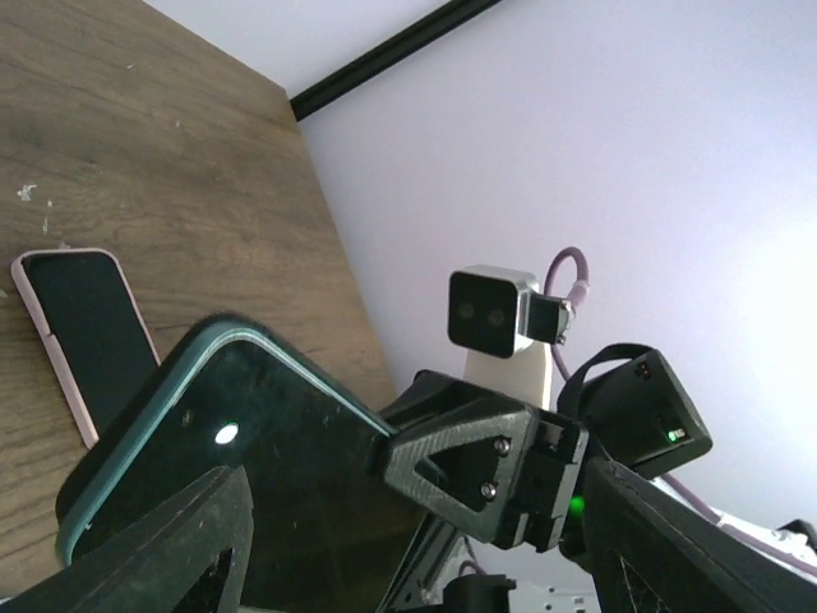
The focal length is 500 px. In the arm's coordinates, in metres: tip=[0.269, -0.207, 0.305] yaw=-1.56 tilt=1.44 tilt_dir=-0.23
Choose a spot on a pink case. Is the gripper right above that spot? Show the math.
Pink case: at (81, 414)
Spot straight below the gripper: left of the image
Error right in the image ~ 0.045 m
Error up in the image ~ 0.159 m
Image right, in the arm's axes = (cos(yaw), sin(yaw)) = (cos(-1.56), sin(-1.56)) = (0.011, -1.000)
Image up, in the arm's axes = (-sin(yaw), cos(yaw)) = (1.000, 0.011)
Move = error right * image right + error up * image up = 0.045 * (0.011, -1.000) + 0.159 * (1.000, 0.011) = (0.159, -0.043) m
Goal = tip + move = (0.269, -0.207) + (0.159, -0.043) = (0.428, -0.250) m
Distance to move = sqrt(0.159**2 + (-0.043)**2) = 0.165 m
Lined up (within 0.02 m)? 0.165 >= 0.02, so no
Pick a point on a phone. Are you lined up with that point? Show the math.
Phone: at (78, 296)
Spot straight below the gripper: left of the image
Error right in the image ~ -0.003 m
Error up in the image ~ 0.230 m
Image right, in the arm's axes = (cos(yaw), sin(yaw)) = (cos(-1.56), sin(-1.56)) = (0.011, -1.000)
Image up, in the arm's axes = (-sin(yaw), cos(yaw)) = (1.000, 0.011)
Move = error right * image right + error up * image up = -0.003 * (0.011, -1.000) + 0.230 * (1.000, 0.011) = (0.230, 0.006) m
Goal = tip + move = (0.269, -0.207) + (0.230, 0.006) = (0.499, -0.201) m
Distance to move = sqrt(0.230**2 + 0.006**2) = 0.230 m
Lined up (within 0.02 m)? 0.230 >= 0.02, so no
